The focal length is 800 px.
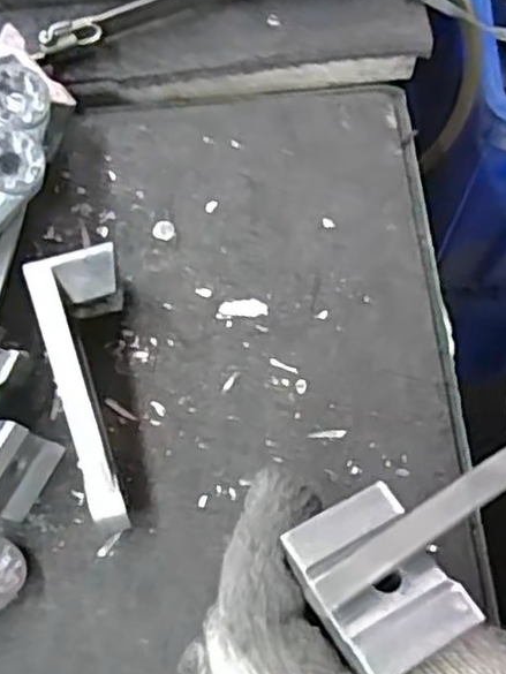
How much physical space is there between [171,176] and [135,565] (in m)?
0.159

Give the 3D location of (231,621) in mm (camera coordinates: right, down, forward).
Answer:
(-5, 72, 197)

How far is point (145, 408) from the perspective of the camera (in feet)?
0.998

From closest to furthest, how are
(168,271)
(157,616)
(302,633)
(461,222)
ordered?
(302,633), (157,616), (168,271), (461,222)

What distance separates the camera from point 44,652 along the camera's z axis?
10.71 inches

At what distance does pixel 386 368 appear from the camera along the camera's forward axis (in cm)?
31.0

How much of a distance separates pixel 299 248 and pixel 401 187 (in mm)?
51

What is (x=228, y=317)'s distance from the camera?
31.6cm

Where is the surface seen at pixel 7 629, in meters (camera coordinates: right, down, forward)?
(-0.086, 0.103, 0.275)

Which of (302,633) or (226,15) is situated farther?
(226,15)

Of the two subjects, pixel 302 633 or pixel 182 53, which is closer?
pixel 302 633

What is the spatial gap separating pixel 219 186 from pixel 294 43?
7.1 centimetres

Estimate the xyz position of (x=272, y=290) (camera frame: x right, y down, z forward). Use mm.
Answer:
(8, -18, 321)

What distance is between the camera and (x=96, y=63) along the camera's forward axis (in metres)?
0.350

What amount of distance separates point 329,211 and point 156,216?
0.071 metres

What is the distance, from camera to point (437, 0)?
358 millimetres

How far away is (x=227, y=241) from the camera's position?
1.080 feet

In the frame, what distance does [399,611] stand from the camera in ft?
0.628

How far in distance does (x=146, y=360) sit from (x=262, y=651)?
145 millimetres

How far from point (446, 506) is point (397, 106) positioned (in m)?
0.212

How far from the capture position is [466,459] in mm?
298

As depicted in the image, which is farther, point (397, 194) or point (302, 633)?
point (397, 194)

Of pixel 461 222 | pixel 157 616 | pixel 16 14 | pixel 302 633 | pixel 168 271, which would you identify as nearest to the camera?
pixel 302 633
